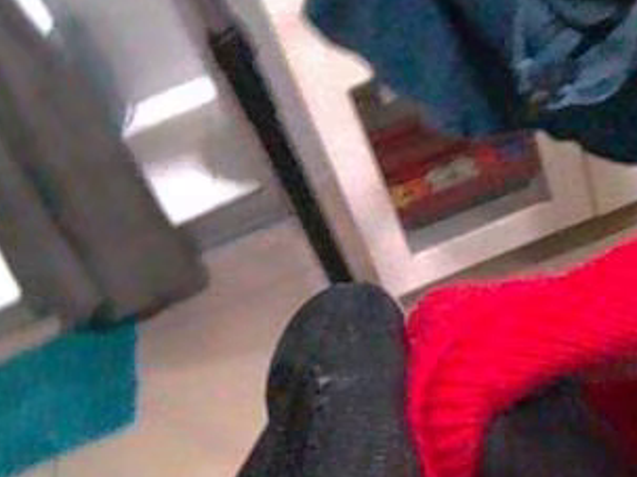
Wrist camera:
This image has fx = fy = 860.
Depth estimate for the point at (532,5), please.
60.7 cm
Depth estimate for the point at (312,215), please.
61.4 cm
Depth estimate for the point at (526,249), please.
132.1 cm
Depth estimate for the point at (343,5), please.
69.3 cm
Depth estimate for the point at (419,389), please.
6.8 cm
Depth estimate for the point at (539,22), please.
60.0 cm
